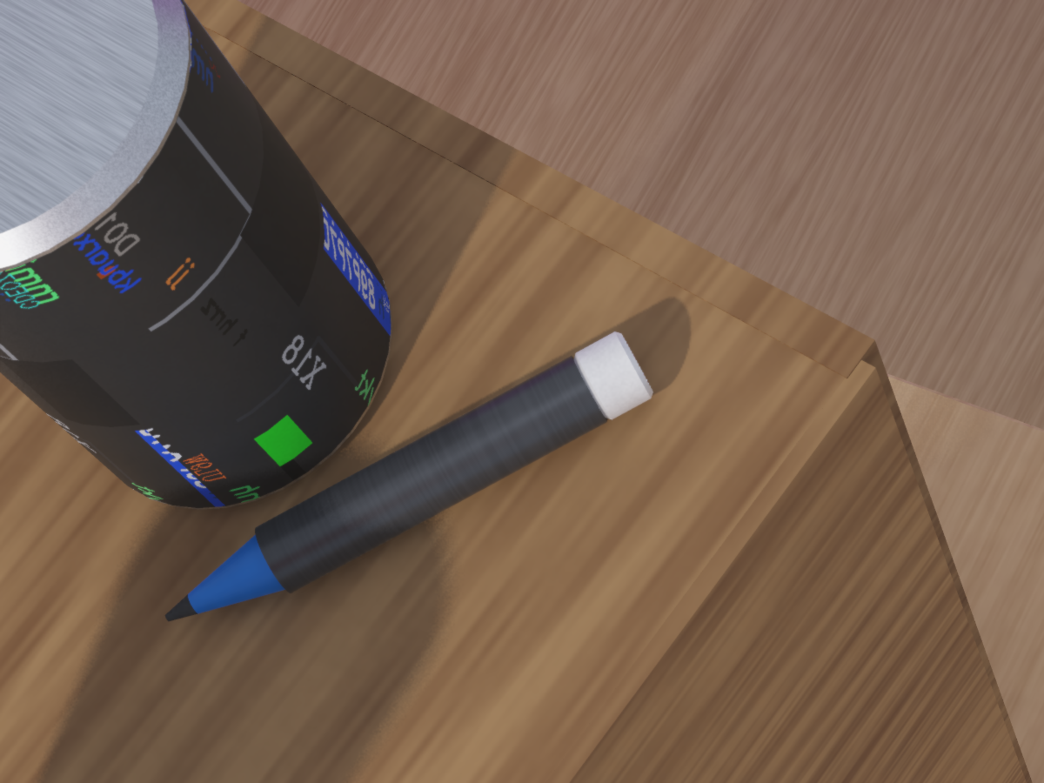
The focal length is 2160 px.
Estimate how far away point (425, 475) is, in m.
0.437
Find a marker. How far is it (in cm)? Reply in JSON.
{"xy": [428, 476], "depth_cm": 43.7}
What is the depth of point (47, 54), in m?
0.388
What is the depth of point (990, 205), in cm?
190.3
